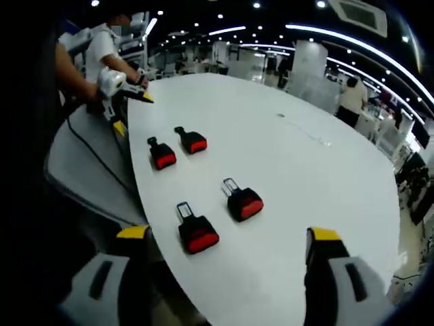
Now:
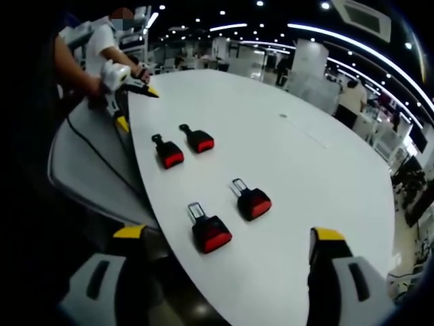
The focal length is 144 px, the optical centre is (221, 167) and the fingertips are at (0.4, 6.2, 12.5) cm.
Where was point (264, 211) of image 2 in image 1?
[255, 212]
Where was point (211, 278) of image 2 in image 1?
[196, 281]
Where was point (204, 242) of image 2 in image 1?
[189, 243]
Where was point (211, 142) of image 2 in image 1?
[203, 143]
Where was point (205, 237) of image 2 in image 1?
[191, 237]
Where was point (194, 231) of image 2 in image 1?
[180, 231]
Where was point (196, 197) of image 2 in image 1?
[187, 198]
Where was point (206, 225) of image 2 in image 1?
[193, 225]
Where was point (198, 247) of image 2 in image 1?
[184, 247]
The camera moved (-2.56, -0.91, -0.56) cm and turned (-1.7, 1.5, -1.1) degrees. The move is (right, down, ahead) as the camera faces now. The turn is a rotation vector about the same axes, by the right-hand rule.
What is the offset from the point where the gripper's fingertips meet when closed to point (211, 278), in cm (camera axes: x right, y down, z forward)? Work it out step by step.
Same point in image 1: (196, 281)
Lens distortion: too large to triangulate
Estimated depth ≈ 16.4 cm
Right of the camera ≈ -1.5 cm
Down from the camera ≈ 16.3 cm
From the fingertips = (right, down, depth) - fingertips = (-1.5, 16.3, 16.4) - (0.4, 6.2, 12.5) = (-1.9, 10.1, 3.9) cm
Would closing now pinch that exact spot? no
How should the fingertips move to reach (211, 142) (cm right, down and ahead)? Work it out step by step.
Same point in image 1: (203, 143)
Lens distortion: small
With the camera's turn undone = (203, 143) rotated by (1.7, -1.5, 1.1) degrees = (200, 138)
Disparity in x = 200 - 211 = -11 px
Pixels from centre = 200 - 221 = -21 px
Depth = (focal length * move right - pixels from centre * move ahead) / disparity = (144 * (-2.56) - (-21) * (-0.56)) / (-11) = (-368.64 - 11.76) / (-11) = -380.4 / (-11) = 34.6 cm
Right of the camera = (x - centre x) * depth / focal length = (211 - 221) * 34.6 / 144 = -2.4 cm
Down from the camera = (y - centre y) * depth / focal length = (142 - 167) * 34.6 / 144 = -6.0 cm
From the fingertips = (right, down, depth) - fingertips = (-2.4, -6.0, 34.6) - (0.4, 6.2, 12.5) = (-2.8, -12.2, 22.1) cm
Would closing now pinch that exact spot? no
